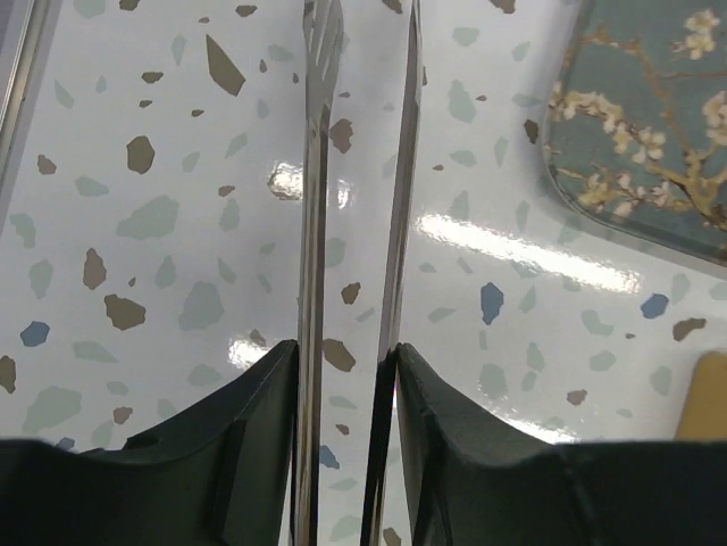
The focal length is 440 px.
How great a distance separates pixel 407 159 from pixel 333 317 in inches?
3.55

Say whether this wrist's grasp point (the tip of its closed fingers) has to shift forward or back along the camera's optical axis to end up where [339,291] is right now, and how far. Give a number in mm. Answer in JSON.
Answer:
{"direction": "forward", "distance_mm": 83}

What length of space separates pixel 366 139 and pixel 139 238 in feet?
0.420

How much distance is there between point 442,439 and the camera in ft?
0.234

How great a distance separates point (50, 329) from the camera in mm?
230

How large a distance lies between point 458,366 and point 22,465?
0.217m

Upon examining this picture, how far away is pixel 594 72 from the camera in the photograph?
0.223 m

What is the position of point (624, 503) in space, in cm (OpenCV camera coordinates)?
(1.8, 1.6, 3.1)

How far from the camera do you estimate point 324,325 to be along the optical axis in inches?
9.20

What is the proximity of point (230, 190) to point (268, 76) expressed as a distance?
6.1cm

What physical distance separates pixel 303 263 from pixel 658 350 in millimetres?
195

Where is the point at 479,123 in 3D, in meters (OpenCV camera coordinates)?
(0.056, -0.079, 0.228)

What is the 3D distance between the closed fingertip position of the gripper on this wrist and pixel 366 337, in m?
0.085

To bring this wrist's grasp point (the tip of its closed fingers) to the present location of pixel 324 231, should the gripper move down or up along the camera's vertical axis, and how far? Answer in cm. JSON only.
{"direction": "up", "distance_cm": 4.8}

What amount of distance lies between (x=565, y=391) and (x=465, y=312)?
70mm

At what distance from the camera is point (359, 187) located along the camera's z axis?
22.9 cm

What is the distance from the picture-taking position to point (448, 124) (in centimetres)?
22.8

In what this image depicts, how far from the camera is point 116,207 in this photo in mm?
227

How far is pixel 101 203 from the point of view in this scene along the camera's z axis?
227 mm

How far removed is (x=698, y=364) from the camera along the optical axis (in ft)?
0.776

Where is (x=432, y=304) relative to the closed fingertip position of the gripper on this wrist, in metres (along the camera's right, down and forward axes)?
(0.040, -0.010, 0.085)

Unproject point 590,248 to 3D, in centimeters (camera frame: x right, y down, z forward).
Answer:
(11.6, -1.5, 23.3)
